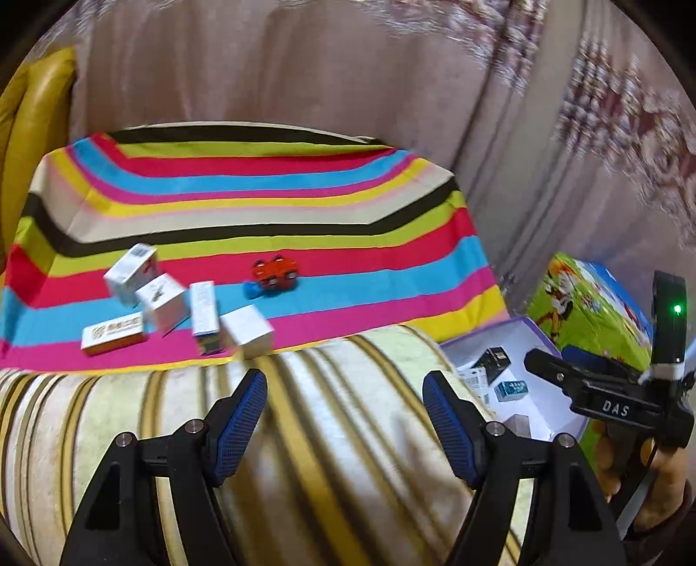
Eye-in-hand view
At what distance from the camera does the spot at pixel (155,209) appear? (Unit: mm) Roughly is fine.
401 millimeters
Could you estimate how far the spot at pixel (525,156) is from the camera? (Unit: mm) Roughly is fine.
705 millimeters
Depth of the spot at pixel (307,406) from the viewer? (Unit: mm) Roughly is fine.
154 millimeters
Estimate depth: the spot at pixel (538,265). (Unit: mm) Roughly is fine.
889 millimeters
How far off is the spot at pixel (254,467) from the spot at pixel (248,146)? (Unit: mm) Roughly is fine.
682 millimeters
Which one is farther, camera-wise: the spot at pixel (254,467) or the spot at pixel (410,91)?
The spot at pixel (410,91)
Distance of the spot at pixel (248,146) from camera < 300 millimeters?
Nope
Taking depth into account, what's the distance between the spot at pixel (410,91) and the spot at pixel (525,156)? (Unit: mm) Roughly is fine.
509 millimeters
